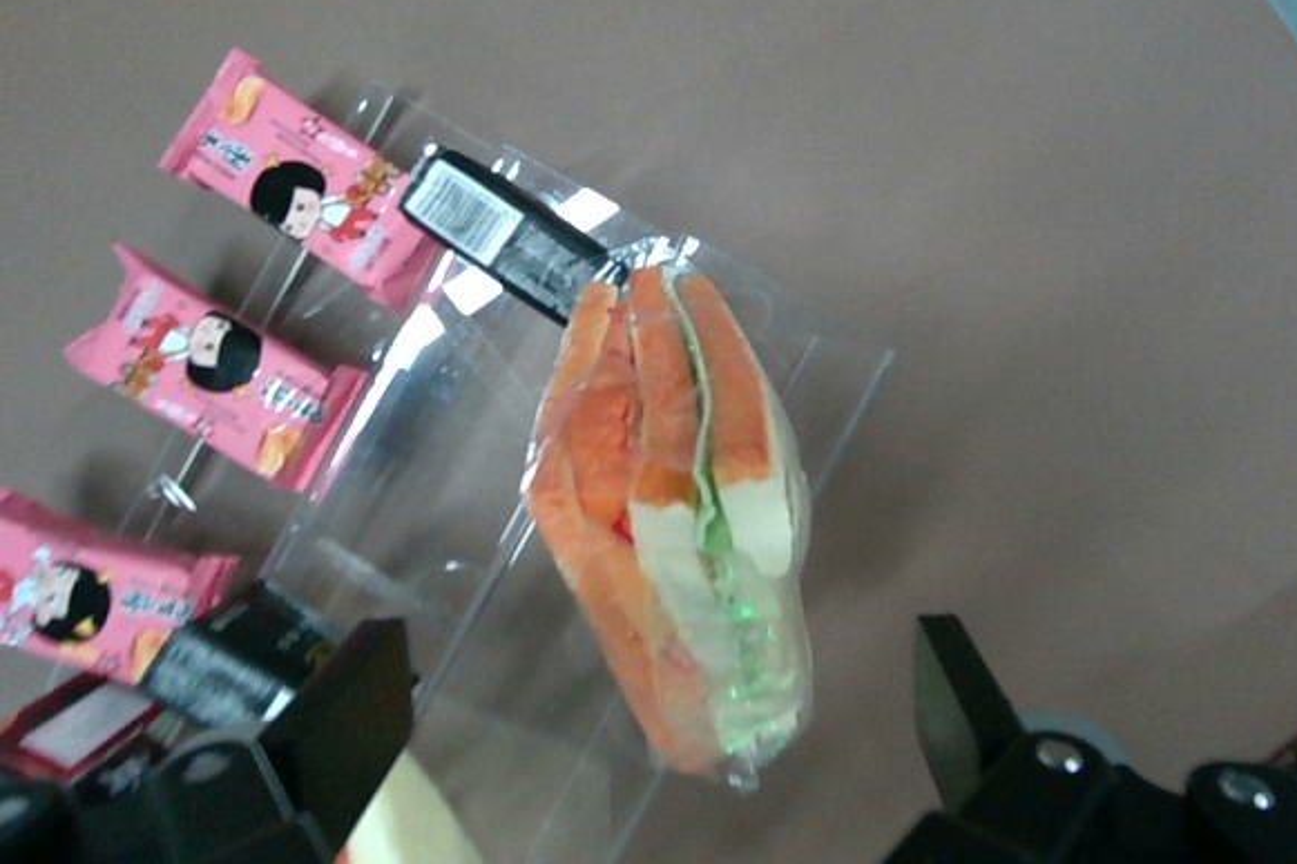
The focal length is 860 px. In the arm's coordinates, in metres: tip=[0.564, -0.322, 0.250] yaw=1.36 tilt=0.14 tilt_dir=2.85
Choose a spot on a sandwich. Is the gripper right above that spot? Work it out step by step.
Sandwich: pixel (668, 505)
Spot straight below the gripper: (677, 583)
Offset right in the picture ≈ 0.000 m
Offset up in the picture ≈ 0.020 m
Picture right, in the arm's axes = (cos(yaw), sin(yaw)) = (cos(1.36), sin(1.36)) = (0.209, 0.978)
Picture up, in the arm's axes = (-sin(yaw), cos(yaw)) = (-0.978, 0.209)
Move = offset right * picture right + offset up * picture up = 0.000 * (0.209, 0.978) + 0.020 * (-0.978, 0.209) = (-0.020, 0.004) m
Target = tip + move = (0.564, -0.322) + (-0.020, 0.004) = (0.544, -0.318) m
Distance to move = sqrt((-0.020)^2 + 0.004^2) = 0.02040 m
Lined up (within 0.02 m)? 0.02040 >= 0.02, so no
